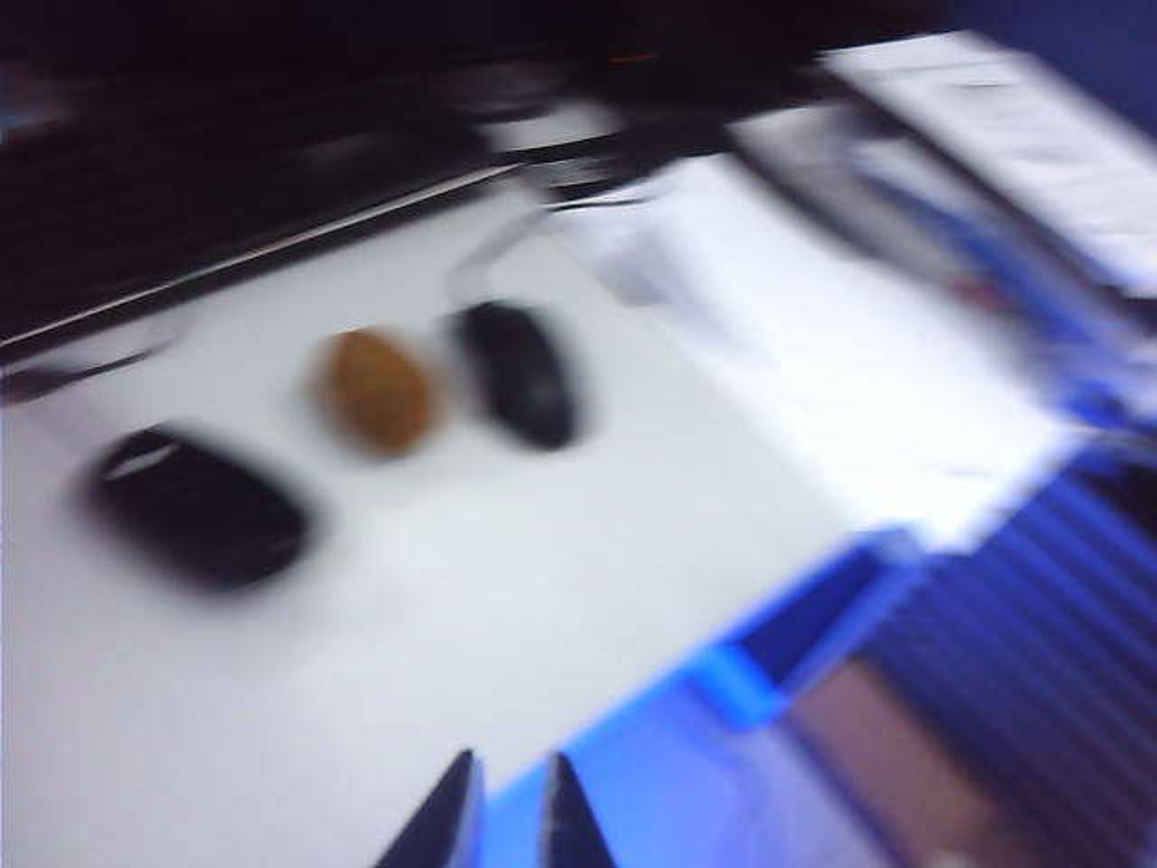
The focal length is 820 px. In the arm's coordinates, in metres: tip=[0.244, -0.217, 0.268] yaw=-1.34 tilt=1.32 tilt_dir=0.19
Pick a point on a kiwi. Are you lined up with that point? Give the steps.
Kiwi: at (375, 389)
Spot straight below the gripper: below the picture
Offset right in the picture ≈ -0.071 m
Offset up in the picture ≈ 0.268 m
Picture right, in the arm's axes = (cos(yaw), sin(yaw)) = (cos(-1.34), sin(-1.34)) = (0.229, -0.973)
Picture up, in the arm's axes = (-sin(yaw), cos(yaw)) = (0.973, 0.229)
Move = offset right * picture right + offset up * picture up = -0.071 * (0.229, -0.973) + 0.268 * (0.973, 0.229) = (0.245, 0.130) m
Target = tip + move = (0.244, -0.217) + (0.245, 0.130) = (0.489, -0.087) m
Length of the move = sqrt(0.245^2 + 0.130^2) = 0.277 m
Lined up (within 0.02 m)? 0.277 >= 0.02, so no
